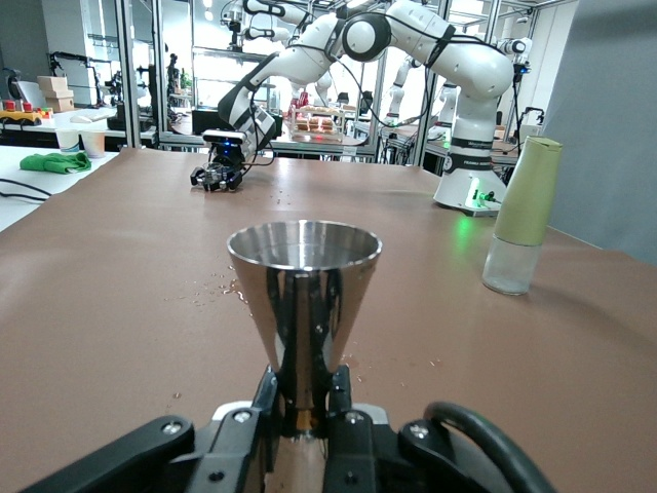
Q: For this photo, is the tall pale-green bottle or the shiny metal jigger closer to the camera?
A: The shiny metal jigger
Q: What is the longest dimension of the tall pale-green bottle, in centimeters?
A: About 23.7 cm
Q: teleop here, will the tall pale-green bottle fit between the pads at 10 cm open? (yes/no)
A: Yes
